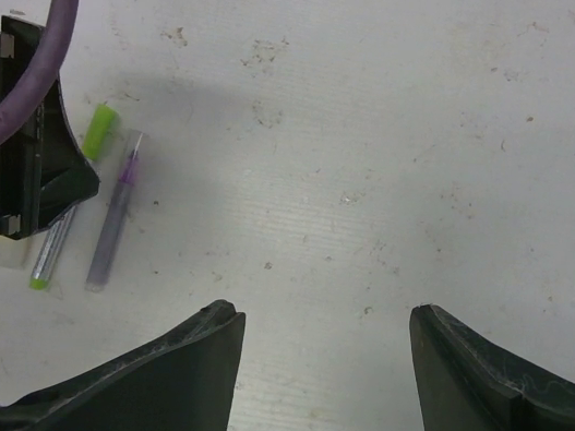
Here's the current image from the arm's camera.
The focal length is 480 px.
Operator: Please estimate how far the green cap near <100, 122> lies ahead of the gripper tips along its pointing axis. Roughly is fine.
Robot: Still 8 in.
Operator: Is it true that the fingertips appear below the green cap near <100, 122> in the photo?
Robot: Yes.
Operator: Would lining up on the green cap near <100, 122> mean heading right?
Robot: no
